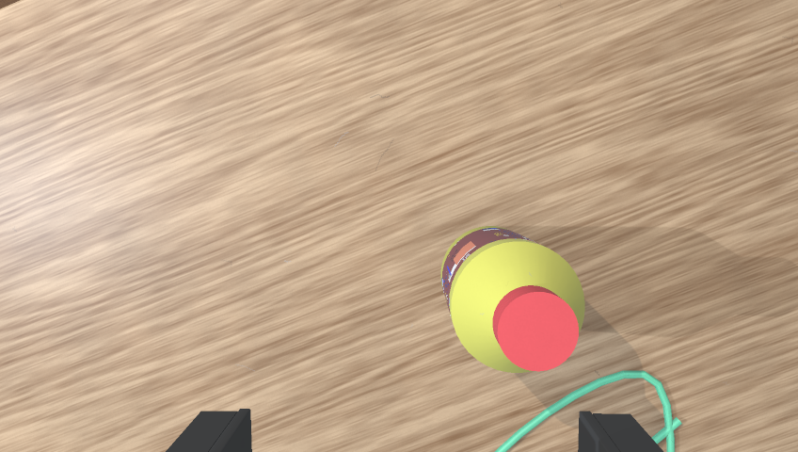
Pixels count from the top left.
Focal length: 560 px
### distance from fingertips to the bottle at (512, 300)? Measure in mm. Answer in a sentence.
The gap from the gripper tips to the bottle at (512, 300) is around 99 millimetres.

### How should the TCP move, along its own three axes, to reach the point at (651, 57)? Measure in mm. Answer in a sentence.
For the tool tip to get to the point at (651, 57), move it 139 millimetres to the right, 121 millimetres up and 227 millimetres forward.

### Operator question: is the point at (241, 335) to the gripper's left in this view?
yes

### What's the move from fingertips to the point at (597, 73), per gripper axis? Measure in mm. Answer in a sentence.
Getting the fingertips onto the point at (597, 73) requires moving 108 millimetres to the right, 112 millimetres up and 226 millimetres forward.

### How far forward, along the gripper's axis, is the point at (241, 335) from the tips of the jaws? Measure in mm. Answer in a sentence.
Only counting the approach direction, the point at (241, 335) is forward of the fingertip plane by 222 millimetres.

